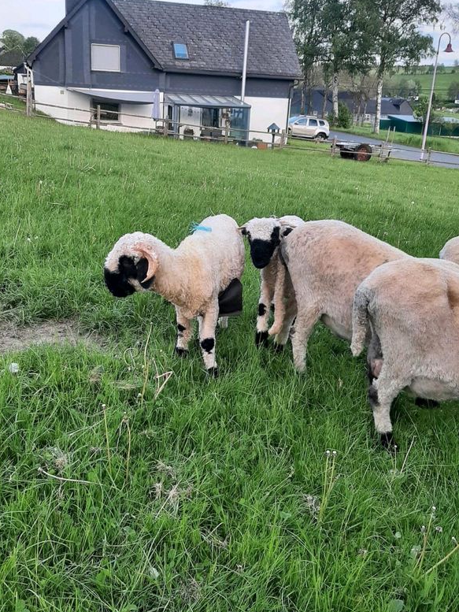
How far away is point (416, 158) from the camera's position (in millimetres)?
33719

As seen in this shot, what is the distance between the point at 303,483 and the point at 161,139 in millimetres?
22521

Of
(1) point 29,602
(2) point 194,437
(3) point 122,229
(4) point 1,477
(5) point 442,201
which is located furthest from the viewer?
(5) point 442,201

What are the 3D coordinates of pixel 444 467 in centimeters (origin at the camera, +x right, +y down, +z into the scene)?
(117, 88, 289)

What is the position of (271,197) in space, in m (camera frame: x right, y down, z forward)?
(0.73, -1.91, 8.96)

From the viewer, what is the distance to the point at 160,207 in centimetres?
686

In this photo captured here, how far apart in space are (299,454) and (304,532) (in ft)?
1.76

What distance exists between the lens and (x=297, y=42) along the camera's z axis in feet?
169

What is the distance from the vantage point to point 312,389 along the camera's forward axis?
11.4 ft

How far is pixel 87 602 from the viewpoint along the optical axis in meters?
1.94

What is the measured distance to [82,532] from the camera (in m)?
2.19

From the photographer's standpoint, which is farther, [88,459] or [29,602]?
[88,459]

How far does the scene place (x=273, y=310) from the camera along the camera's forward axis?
14.9ft

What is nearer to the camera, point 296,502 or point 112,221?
point 296,502

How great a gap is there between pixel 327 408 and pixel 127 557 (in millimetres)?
1630

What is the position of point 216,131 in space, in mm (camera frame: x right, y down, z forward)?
(-800, -11019, 32068)

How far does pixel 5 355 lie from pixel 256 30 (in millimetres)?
37266

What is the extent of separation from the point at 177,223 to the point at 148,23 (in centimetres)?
3146

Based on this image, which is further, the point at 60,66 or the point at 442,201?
the point at 60,66

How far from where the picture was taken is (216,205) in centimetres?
763

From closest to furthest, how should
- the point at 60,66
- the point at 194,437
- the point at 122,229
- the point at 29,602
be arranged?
the point at 29,602
the point at 194,437
the point at 122,229
the point at 60,66

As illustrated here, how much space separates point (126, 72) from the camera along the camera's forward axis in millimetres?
30525

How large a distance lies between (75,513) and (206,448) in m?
0.73
